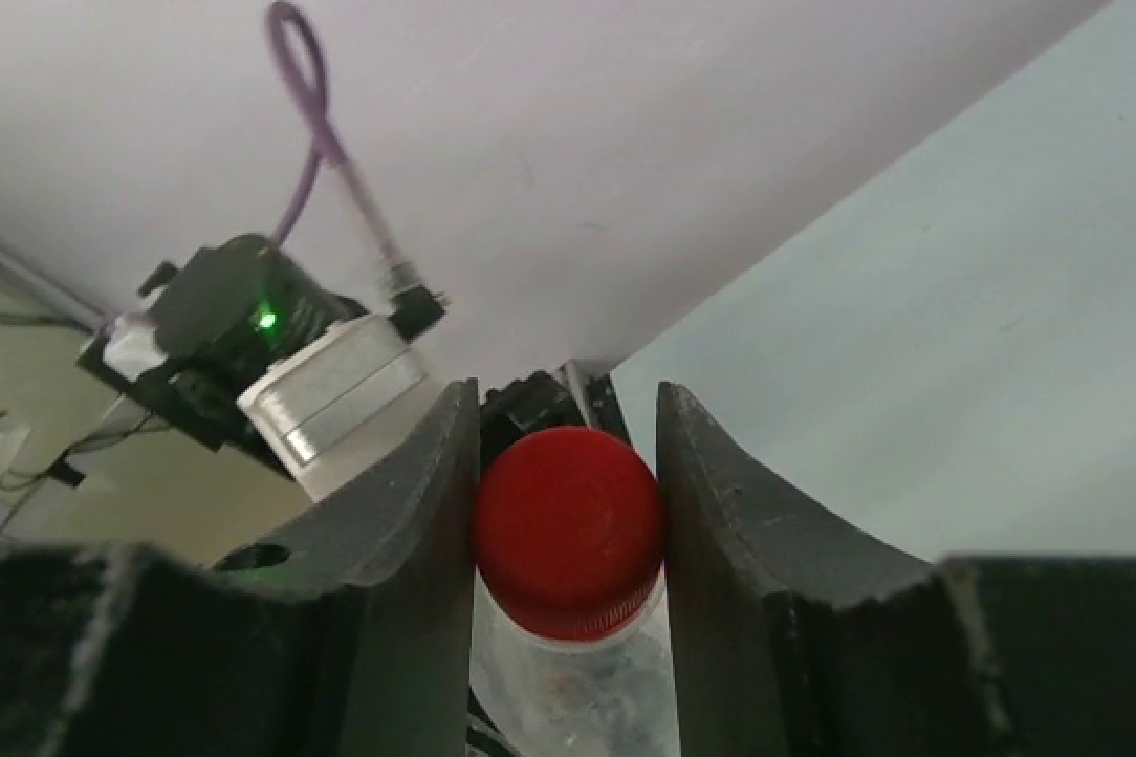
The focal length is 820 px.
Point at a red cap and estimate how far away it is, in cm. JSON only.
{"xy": [569, 508], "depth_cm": 12.4}
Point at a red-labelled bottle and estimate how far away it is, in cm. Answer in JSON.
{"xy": [569, 674], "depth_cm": 19.3}
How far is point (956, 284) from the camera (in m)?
0.65
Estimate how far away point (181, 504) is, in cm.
88.9
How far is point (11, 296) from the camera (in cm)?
74.7
